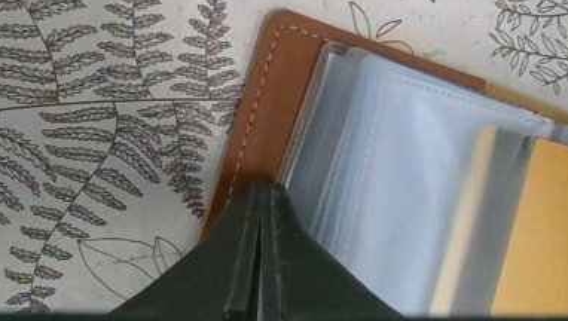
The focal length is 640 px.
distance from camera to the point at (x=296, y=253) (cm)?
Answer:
10 cm
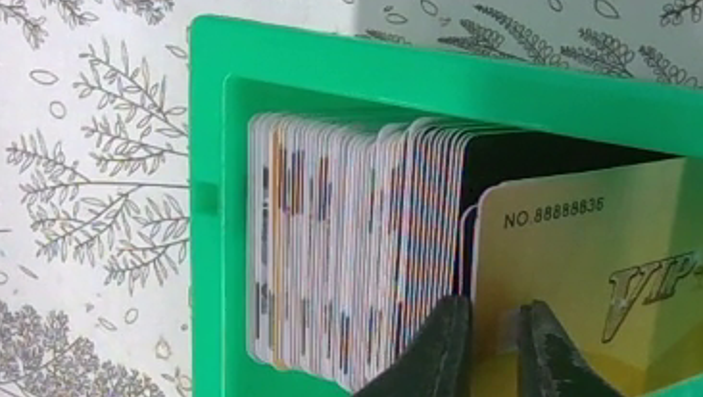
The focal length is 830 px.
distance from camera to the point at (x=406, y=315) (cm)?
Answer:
15 cm
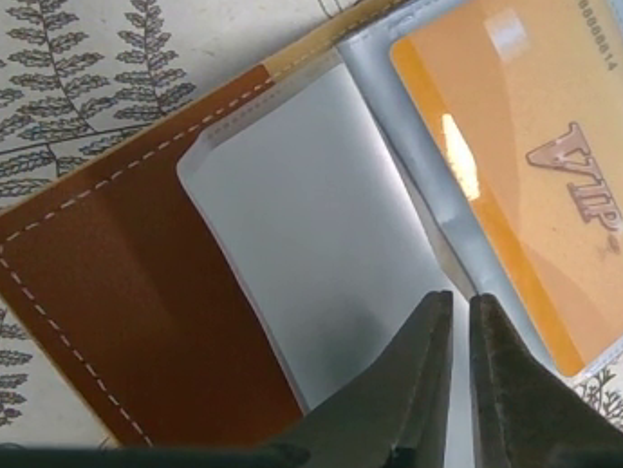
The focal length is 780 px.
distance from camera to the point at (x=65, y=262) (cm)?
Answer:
14 cm
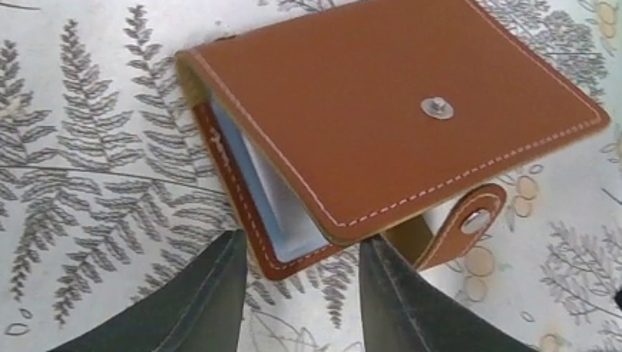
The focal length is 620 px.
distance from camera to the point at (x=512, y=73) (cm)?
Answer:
18 cm
